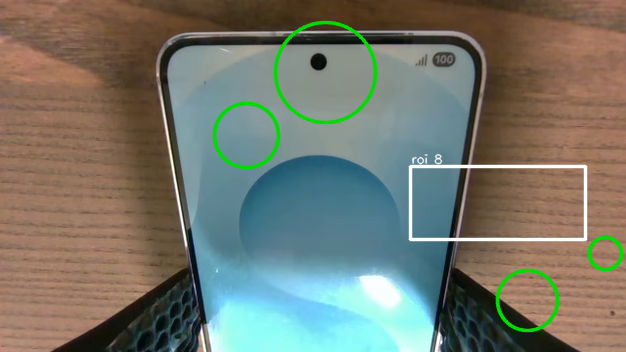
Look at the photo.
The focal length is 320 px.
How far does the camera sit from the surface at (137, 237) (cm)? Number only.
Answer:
9.1
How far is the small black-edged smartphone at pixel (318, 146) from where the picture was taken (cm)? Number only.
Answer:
7.4
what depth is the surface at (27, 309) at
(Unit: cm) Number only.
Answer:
10.0
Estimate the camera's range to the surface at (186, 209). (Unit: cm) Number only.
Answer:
8.1
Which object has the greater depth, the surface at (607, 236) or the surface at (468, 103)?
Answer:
surface at (607, 236)
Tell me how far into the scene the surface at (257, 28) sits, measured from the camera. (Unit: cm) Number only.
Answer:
7.2
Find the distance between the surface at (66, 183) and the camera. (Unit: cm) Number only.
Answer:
8.5
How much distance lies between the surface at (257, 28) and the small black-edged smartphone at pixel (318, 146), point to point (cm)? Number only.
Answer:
3.0
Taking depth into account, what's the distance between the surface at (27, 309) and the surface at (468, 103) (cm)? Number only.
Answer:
14.2
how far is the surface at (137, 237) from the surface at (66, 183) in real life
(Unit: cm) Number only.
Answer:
2.3
